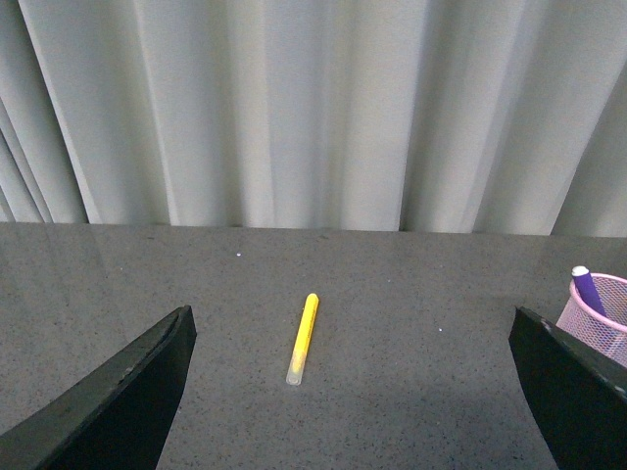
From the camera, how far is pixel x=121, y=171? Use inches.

24.7 inches

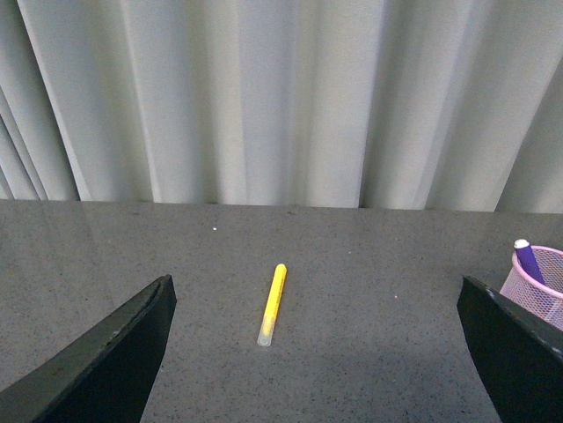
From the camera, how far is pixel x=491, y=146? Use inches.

24.3 inches

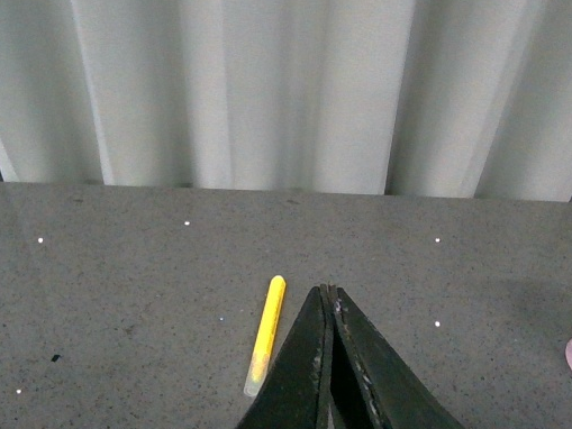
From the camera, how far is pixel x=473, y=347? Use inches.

16.4 inches

